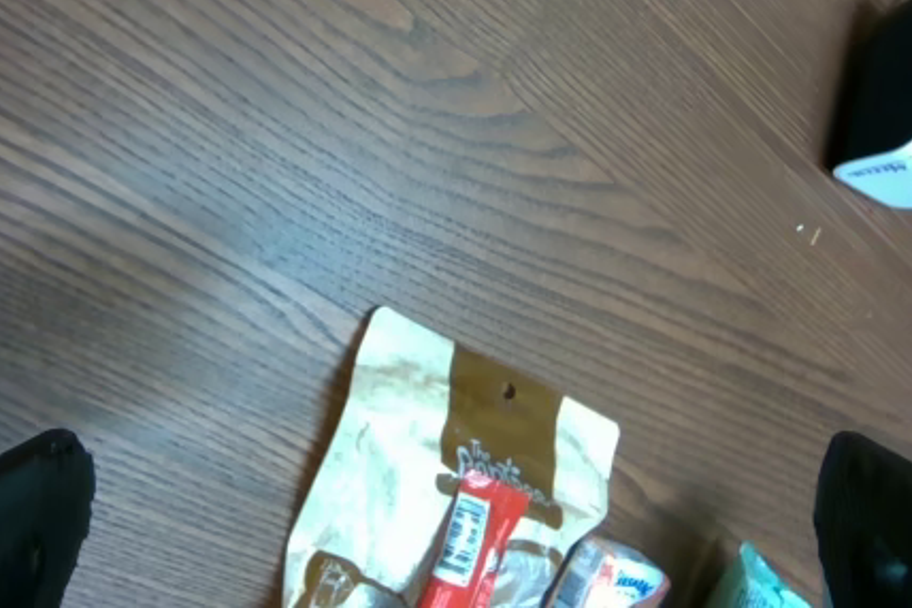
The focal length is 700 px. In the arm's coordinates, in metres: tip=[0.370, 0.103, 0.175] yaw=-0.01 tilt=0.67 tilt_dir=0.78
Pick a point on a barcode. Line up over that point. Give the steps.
Barcode: at (459, 555)
Where the gripper would land: (202, 312)
Gap right in the image ~ 0.091 m
Gap up in the image ~ -0.095 m
Image right, in the arm's axes = (cos(yaw), sin(yaw)) = (cos(-0.01), sin(-0.01)) = (1.000, -0.010)
Image up, in the arm's axes = (-sin(yaw), cos(yaw)) = (0.010, 1.000)
Move = gap right * image right + gap up * image up = 0.091 * (1.000, -0.010) + (-0.095) * (0.010, 1.000) = (0.090, -0.096) m
Target = tip + move = (0.370, 0.103) + (0.090, -0.096) = (0.460, 0.007) m
Distance to move = sqrt(0.090**2 + (-0.096)**2) = 0.132 m
Lined up to begin with (within 0.02 m)? 0.132 >= 0.02, so no
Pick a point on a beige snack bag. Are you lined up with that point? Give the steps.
Beige snack bag: at (450, 414)
Where the gripper would land: (202, 312)
Gap right in the image ~ 0.096 m
Gap up in the image ~ -0.045 m
Image right, in the arm's axes = (cos(yaw), sin(yaw)) = (cos(-0.01), sin(-0.01)) = (1.000, -0.010)
Image up, in the arm's axes = (-sin(yaw), cos(yaw)) = (0.010, 1.000)
Move = gap right * image right + gap up * image up = 0.096 * (1.000, -0.010) + (-0.045) * (0.010, 1.000) = (0.096, -0.046) m
Target = tip + move = (0.370, 0.103) + (0.096, -0.046) = (0.466, 0.057) m
Distance to move = sqrt(0.096**2 + (-0.046)**2) = 0.106 m
Lined up (within 0.02 m)? 0.106 >= 0.02, so no
